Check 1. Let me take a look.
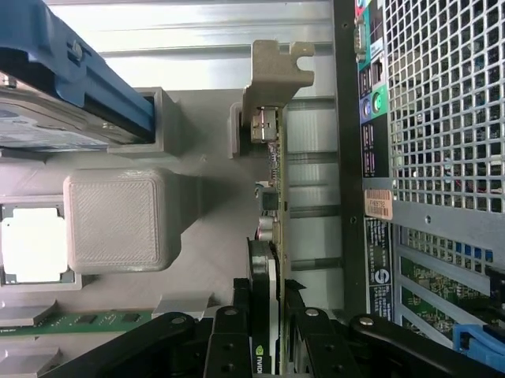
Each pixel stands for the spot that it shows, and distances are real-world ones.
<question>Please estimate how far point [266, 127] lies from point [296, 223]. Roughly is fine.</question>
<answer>112 millimetres</answer>
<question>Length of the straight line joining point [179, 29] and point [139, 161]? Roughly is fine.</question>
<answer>101 millimetres</answer>
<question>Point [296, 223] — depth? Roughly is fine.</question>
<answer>234 millimetres</answer>
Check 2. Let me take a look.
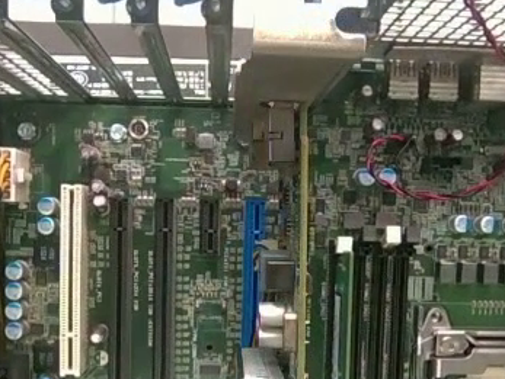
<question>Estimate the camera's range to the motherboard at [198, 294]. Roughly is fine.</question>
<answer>264 millimetres</answer>
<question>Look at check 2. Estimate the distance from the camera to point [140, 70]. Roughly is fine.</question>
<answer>217 millimetres</answer>
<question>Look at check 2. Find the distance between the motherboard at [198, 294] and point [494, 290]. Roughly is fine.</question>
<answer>140 millimetres</answer>
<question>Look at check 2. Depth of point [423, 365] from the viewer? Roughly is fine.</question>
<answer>266 millimetres</answer>
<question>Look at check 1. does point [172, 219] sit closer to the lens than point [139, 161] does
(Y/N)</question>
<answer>Y</answer>
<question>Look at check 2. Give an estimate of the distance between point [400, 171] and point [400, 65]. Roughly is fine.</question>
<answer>48 millimetres</answer>
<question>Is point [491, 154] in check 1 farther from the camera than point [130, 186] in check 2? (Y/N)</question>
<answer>N</answer>
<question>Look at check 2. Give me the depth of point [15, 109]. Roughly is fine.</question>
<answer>265 millimetres</answer>
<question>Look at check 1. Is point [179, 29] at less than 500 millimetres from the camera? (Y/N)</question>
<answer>Y</answer>
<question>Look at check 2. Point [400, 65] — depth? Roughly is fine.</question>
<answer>257 millimetres</answer>
